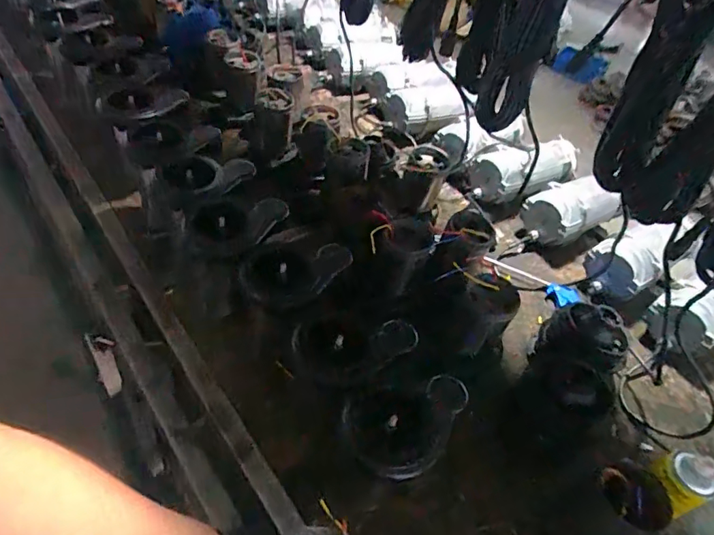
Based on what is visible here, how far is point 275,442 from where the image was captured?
0.77m

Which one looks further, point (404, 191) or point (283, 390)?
point (404, 191)

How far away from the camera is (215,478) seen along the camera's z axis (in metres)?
0.76

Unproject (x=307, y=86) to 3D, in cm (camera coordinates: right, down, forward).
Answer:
(-15.4, -56.3, 154.1)

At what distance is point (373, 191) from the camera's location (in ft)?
3.53

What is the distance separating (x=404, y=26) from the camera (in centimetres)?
109.2

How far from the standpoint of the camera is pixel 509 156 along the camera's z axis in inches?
47.11

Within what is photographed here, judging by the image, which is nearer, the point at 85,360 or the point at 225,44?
the point at 85,360

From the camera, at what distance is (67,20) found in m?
1.24

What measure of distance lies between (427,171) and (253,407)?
0.62m

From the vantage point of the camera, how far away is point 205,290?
35.60 inches

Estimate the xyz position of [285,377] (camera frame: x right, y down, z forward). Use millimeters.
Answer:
(-114, 174, 784)

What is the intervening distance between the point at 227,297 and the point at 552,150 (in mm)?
943

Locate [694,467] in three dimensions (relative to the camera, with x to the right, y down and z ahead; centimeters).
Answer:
(43.9, 26.1, 64.4)

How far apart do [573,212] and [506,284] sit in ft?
1.45

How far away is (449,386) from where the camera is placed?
0.79 m

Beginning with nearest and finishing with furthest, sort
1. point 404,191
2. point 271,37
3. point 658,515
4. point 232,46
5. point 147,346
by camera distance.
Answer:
1. point 658,515
2. point 147,346
3. point 404,191
4. point 232,46
5. point 271,37

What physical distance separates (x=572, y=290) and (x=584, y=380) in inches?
14.55

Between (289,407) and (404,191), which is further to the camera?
(404,191)

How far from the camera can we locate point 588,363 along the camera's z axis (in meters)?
0.76

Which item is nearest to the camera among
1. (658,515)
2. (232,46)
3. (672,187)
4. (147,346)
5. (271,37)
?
(658,515)

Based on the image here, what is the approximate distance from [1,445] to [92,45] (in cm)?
100.1

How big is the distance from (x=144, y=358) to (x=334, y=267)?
46.4 centimetres
